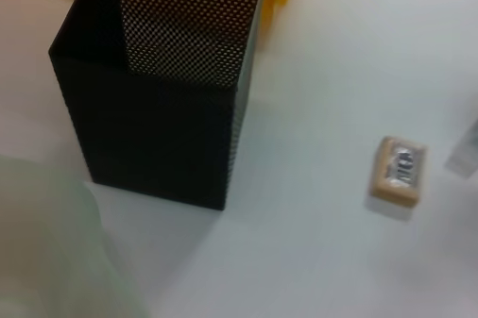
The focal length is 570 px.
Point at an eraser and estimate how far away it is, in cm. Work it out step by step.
Pixel: (400, 159)
Edge pixels: (393, 202), (404, 140)
Span in the image = sqrt((404 - 393)**2 + (202 - 140)**2) = 63 px
Actual span ~ 3.5 cm
Distance from the camera = focal length * actual span / span in the image = 570 * 3.5 / 63 = 31.7 cm
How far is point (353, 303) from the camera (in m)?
0.269
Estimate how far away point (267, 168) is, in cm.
30.8
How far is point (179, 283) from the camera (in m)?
0.274
